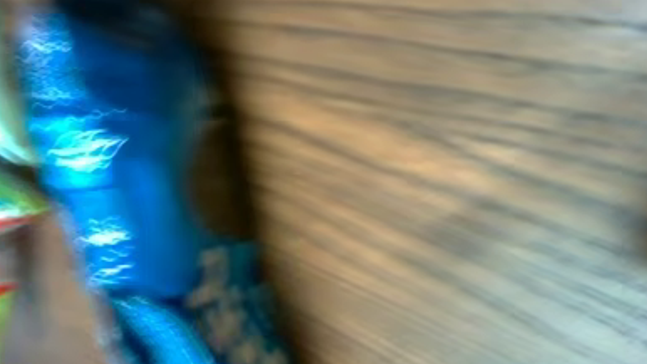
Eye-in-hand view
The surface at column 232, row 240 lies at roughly 17.2 centimeters from the camera.
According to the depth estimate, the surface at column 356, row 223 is 14.6 centimeters from the camera.
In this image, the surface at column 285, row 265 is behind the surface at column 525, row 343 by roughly 5.0 centimeters.
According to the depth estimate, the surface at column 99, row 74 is 12.8 centimeters from the camera.
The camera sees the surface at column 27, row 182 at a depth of 27.0 centimeters.
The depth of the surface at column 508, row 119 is 10.6 centimeters.
